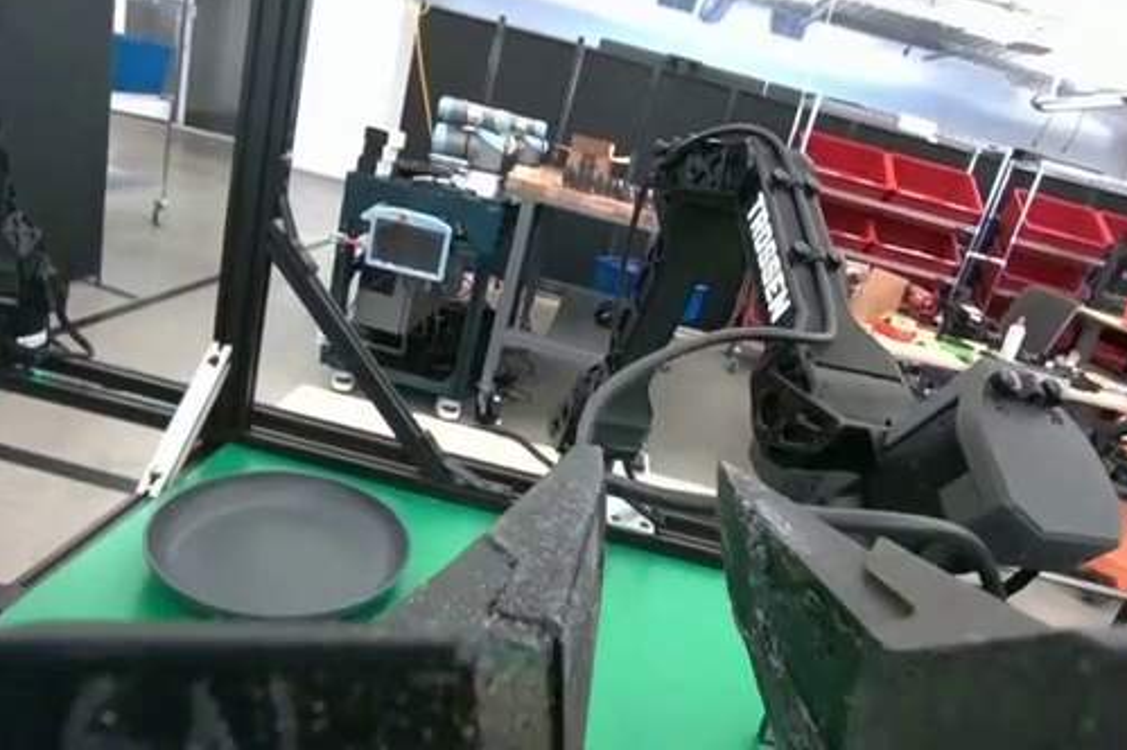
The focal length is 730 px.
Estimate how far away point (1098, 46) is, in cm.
399.2
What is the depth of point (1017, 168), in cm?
382.1
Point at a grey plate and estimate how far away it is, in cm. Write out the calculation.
Position in the image: (272, 545)
Endpoints: (145, 545), (407, 545)
Apparent span = 407 - 145 = 262 px
True span ≈ 18.5 cm
Distance = focal length · true span / apparent span = 730 · 18.5 / 262 = 51.5 cm
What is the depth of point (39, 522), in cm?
167.1
